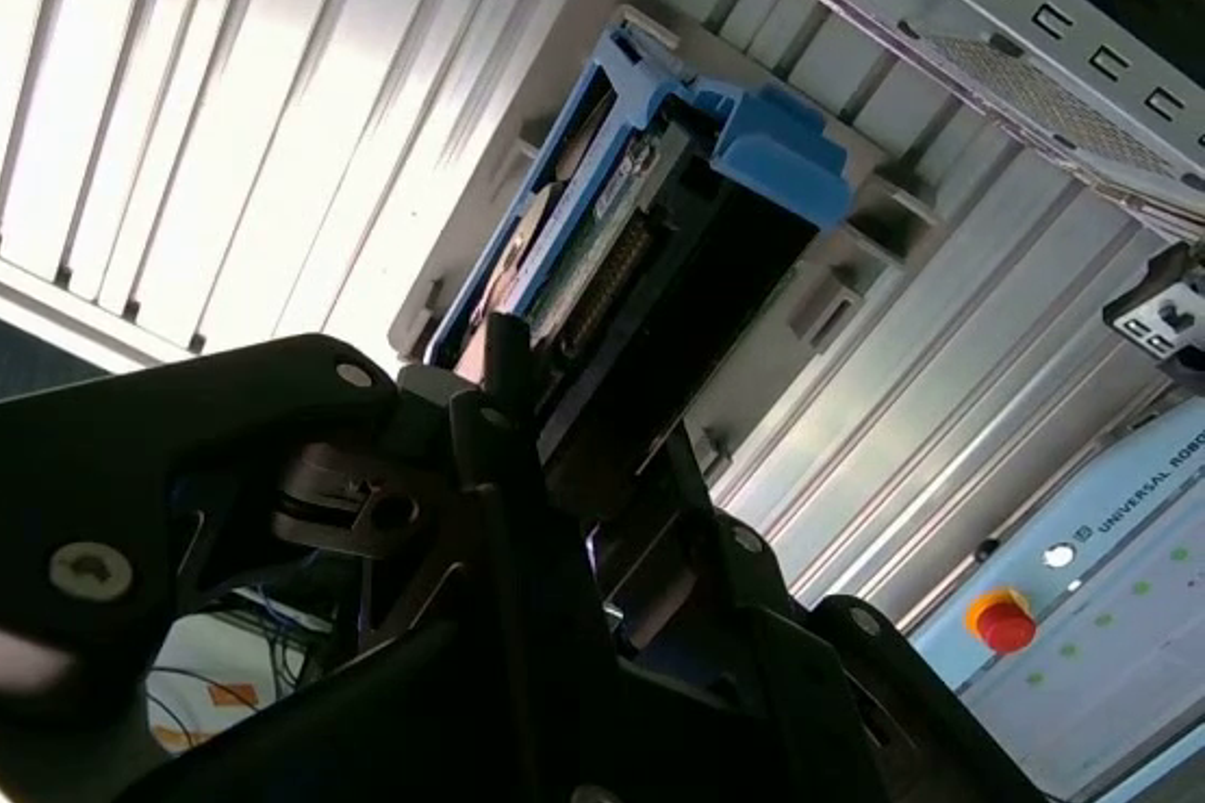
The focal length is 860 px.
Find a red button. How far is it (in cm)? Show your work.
Location: (1004, 626)
Opposite edges: (987, 608), (1025, 646)
Size in the image = √((1025 − 987)² + (646 − 608)²) = 54 px
Real size ≈ 3.1 cm
Distance from the camera = focal length × real size / size in the image = 860 × 3.1 / 54 = 49.4 cm
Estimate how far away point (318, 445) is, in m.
0.104
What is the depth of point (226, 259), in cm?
46.4
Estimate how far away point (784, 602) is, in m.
0.116
